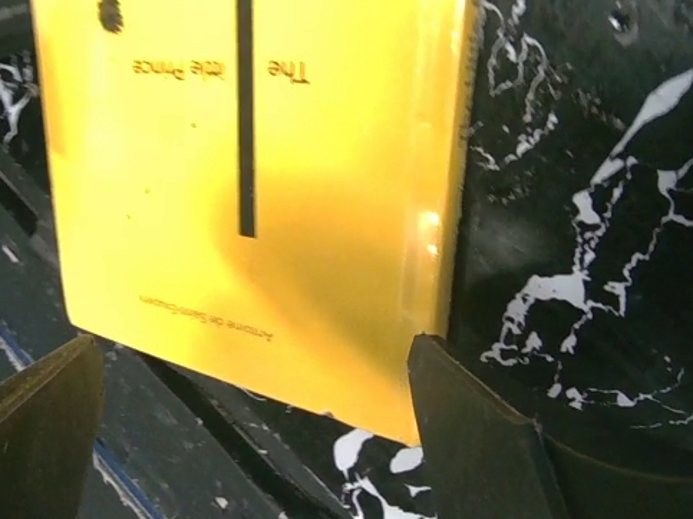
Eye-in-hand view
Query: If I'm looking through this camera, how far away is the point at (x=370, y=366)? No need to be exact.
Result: 7 inches
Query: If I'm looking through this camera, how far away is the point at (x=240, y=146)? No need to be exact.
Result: 7 inches
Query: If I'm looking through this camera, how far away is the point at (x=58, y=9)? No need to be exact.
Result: 8 inches
